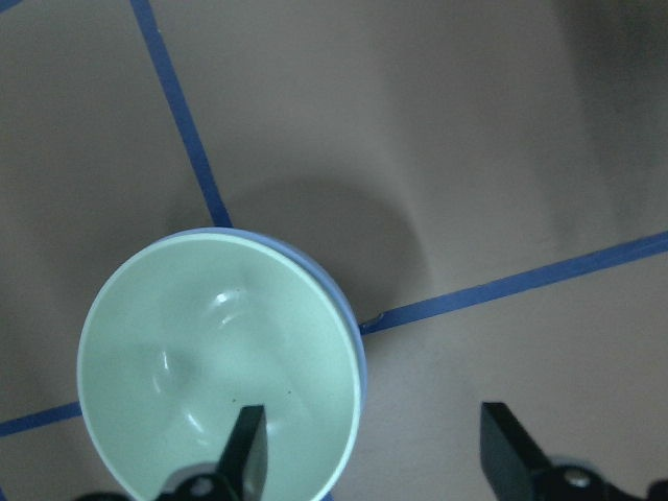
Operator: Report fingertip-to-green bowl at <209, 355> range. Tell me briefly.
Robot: Distance is 14.6 cm.
